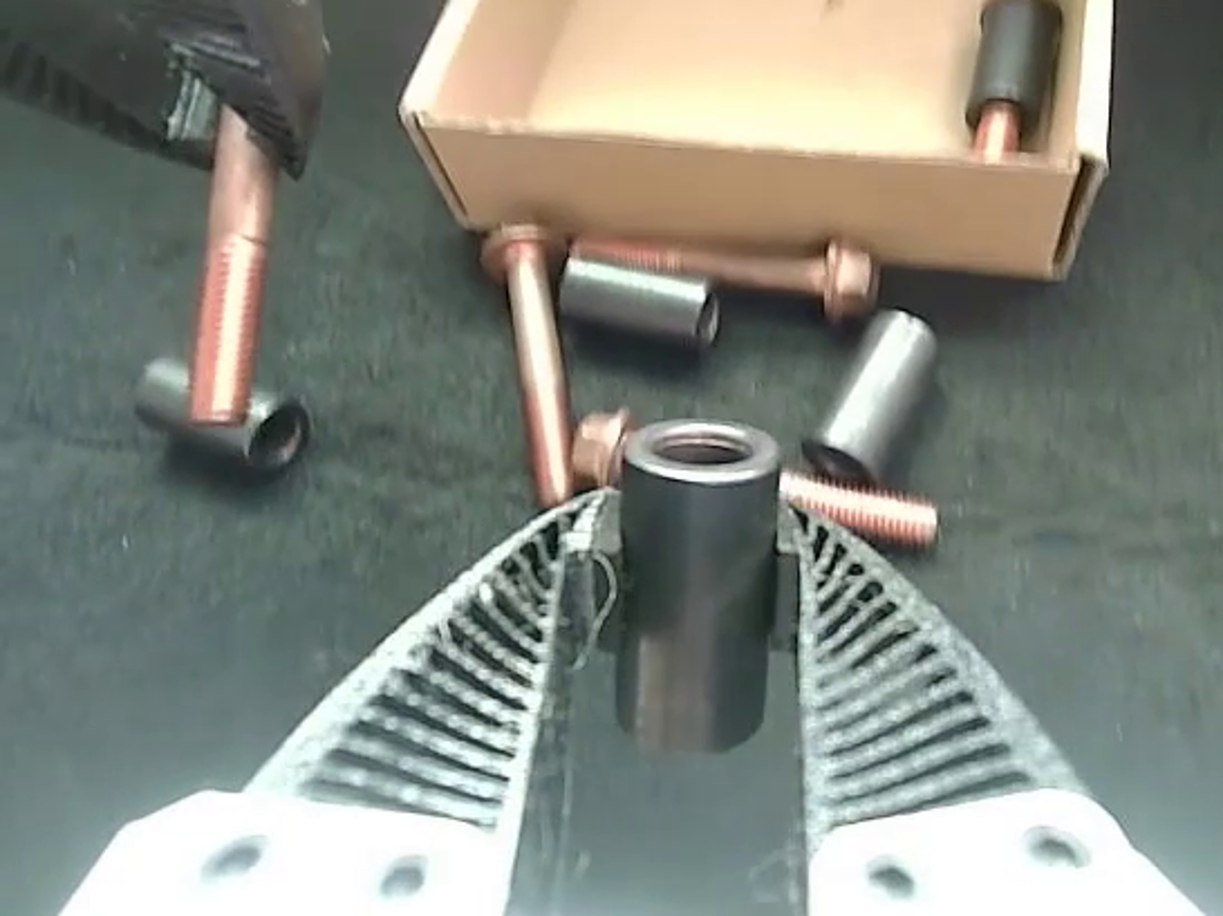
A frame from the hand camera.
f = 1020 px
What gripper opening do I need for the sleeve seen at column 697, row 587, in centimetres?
1.7 centimetres
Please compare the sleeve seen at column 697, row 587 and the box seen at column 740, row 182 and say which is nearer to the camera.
the sleeve
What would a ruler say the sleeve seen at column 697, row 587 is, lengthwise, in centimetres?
4.0 centimetres
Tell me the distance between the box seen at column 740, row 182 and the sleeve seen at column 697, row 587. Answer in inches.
4.9 inches
